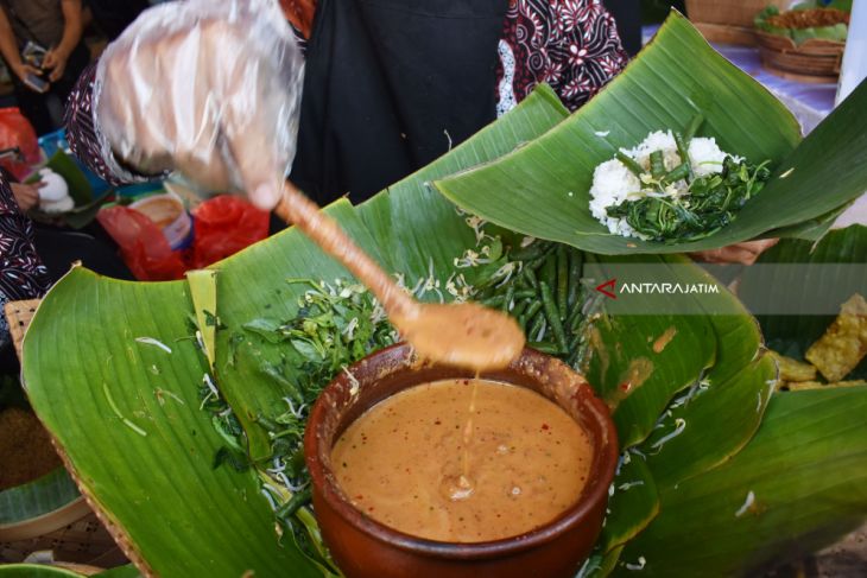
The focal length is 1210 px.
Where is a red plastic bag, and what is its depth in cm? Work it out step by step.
Location: (141, 245)
Edges: (106, 208), (181, 278)
Span in pixels = √((181 - 106)² + (278 - 208)²) = 103 px
Real span ≈ 12.6 cm
Depth = focal length × real span / span in pixels = 1210 × 12.6 / 103 = 148.0 cm
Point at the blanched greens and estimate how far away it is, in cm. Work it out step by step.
Location: (694, 204)
Edges: (608, 215), (770, 176)
Span in pixels = √((770 - 608)² + (215 - 176)²) = 167 px
Real span ≈ 11.9 cm
Depth = focal length × real span / span in pixels = 1210 × 11.9 / 167 = 86.2 cm
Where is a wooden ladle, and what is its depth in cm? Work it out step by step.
Location: (404, 311)
Edges: (278, 207), (506, 363)
Span in pixels = √((506 - 278)² + (363 - 207)²) = 276 px
Real span ≈ 18.0 cm
Depth = focal length × real span / span in pixels = 1210 × 18.0 / 276 = 78.9 cm
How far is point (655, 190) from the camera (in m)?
0.871
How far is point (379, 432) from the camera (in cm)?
80.7
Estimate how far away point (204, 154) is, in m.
0.783
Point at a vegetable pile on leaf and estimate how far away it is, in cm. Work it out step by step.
Location: (674, 188)
Edges: (590, 199), (769, 173)
Span in pixels = √((769 - 590)² + (199 - 173)²) = 181 px
Real span ≈ 13.0 cm
Depth = focal length × real span / span in pixels = 1210 × 13.0 / 181 = 86.9 cm
